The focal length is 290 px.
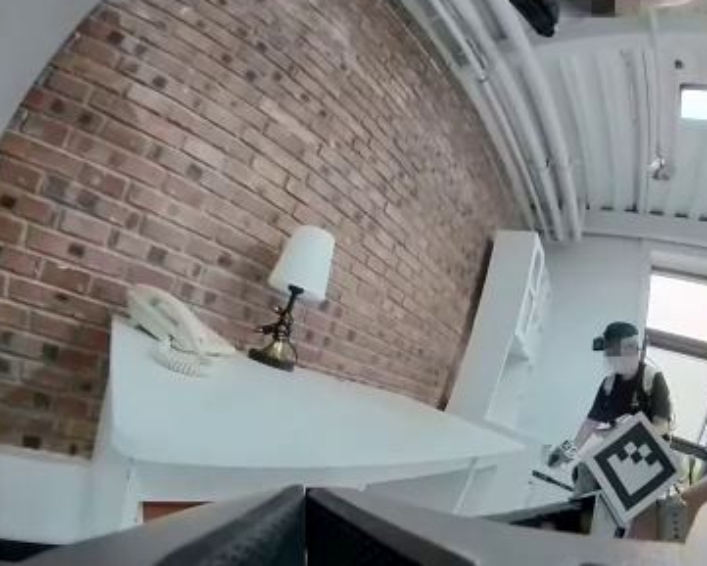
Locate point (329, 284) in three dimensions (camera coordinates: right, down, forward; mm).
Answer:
(-79, 5, 1015)

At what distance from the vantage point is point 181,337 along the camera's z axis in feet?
1.44

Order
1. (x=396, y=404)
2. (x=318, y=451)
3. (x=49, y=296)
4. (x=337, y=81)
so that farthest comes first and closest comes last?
1. (x=337, y=81)
2. (x=396, y=404)
3. (x=49, y=296)
4. (x=318, y=451)

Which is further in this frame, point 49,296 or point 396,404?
point 396,404

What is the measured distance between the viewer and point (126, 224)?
22.18 inches

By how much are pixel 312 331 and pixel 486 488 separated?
82.8 centimetres

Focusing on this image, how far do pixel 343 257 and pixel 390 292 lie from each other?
1.004 feet

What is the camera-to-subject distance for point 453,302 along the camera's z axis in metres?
1.68

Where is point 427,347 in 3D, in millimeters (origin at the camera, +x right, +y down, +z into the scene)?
(393, 326, 1523)

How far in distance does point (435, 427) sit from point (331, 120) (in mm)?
992

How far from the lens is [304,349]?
95.2 cm

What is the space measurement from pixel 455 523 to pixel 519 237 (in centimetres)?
202.1

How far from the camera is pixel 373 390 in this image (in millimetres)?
1083

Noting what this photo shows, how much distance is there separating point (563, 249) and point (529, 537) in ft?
10.76

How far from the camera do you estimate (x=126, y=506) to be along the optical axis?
152mm

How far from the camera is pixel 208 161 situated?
0.70m

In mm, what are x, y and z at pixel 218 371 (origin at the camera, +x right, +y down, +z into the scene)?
(-210, 134, 414)

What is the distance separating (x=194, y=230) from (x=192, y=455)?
2.174 feet

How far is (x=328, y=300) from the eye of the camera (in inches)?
39.96

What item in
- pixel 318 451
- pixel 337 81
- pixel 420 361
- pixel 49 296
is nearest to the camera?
pixel 318 451

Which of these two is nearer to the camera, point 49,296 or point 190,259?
point 49,296

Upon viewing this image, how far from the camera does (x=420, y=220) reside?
1.38 metres
